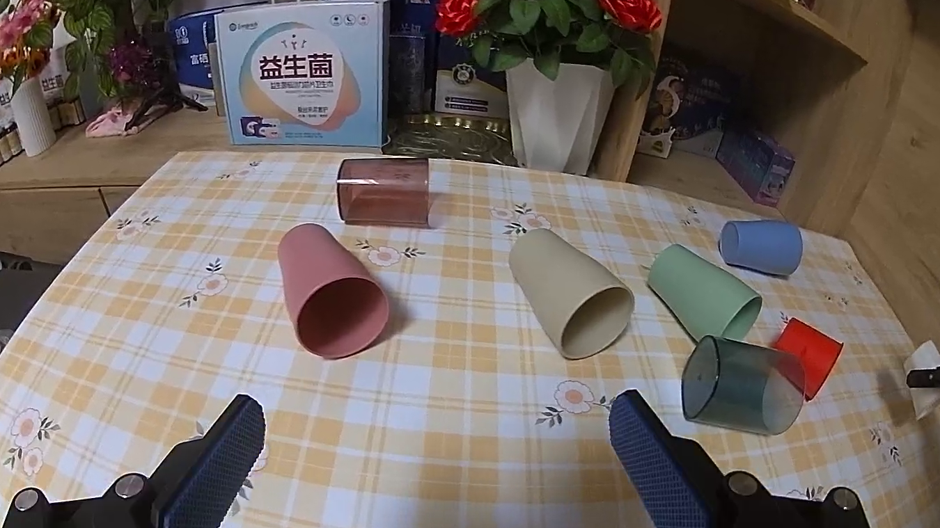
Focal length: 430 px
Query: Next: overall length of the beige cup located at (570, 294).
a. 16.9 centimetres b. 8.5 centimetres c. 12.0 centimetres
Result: c
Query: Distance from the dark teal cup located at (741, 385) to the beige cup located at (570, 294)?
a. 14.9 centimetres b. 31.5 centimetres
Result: a
